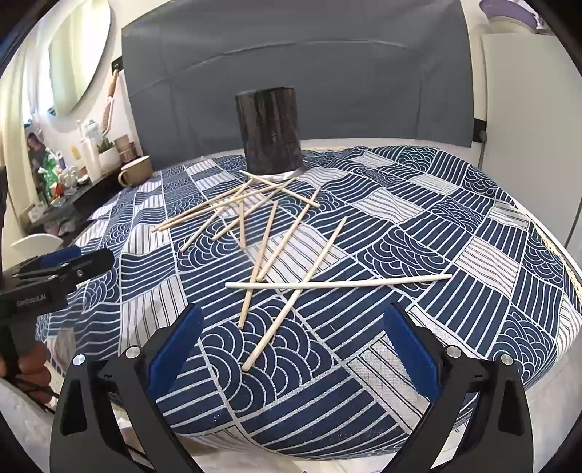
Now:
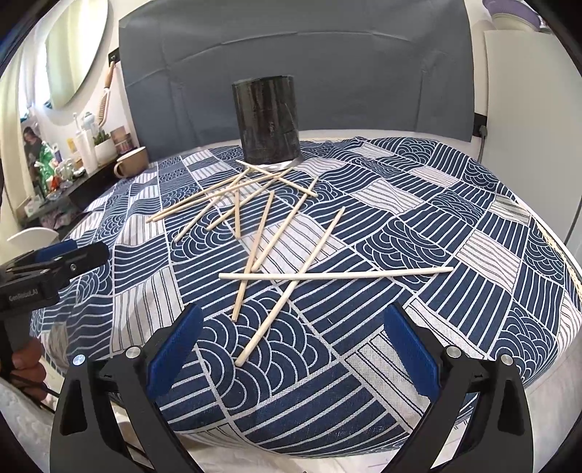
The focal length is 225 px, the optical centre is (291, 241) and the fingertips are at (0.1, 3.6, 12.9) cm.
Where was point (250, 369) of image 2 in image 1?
[256, 374]
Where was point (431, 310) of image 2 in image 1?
[430, 316]
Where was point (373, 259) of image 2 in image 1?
[373, 267]
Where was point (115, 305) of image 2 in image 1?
[123, 313]
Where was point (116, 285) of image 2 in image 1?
[124, 293]
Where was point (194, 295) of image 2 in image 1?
[201, 304]
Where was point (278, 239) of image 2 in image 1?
[281, 249]
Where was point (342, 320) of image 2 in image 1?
[343, 327]
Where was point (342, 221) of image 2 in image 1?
[343, 230]
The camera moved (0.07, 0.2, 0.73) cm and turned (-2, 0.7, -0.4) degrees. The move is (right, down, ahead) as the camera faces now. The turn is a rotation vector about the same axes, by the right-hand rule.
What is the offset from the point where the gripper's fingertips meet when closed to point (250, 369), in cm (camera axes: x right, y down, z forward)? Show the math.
Same point in image 1: (256, 374)
Lens distortion: too large to triangulate
Depth by eye ≈ 11.6 cm
Right of the camera ≈ -2.4 cm
Down from the camera ≈ 7.6 cm
From the fingertips = (right, down, depth) - fingertips = (-2.4, 7.6, 11.6) - (0.1, 3.6, 12.9) = (-2.5, 4.0, -1.3) cm
Would the fingertips close on that exact spot? no
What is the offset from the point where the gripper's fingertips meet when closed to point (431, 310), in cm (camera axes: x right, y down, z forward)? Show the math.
Same point in image 1: (430, 316)
Lens distortion: too large to triangulate
Depth by eye ≈ 13.4 cm
Right of the camera ≈ 10.2 cm
Down from the camera ≈ 5.0 cm
From the fingertips = (right, down, depth) - fingertips = (10.2, 5.0, 13.4) - (0.1, 3.6, 12.9) = (10.1, 1.4, 0.5) cm
Would the fingertips close on that exact spot? no
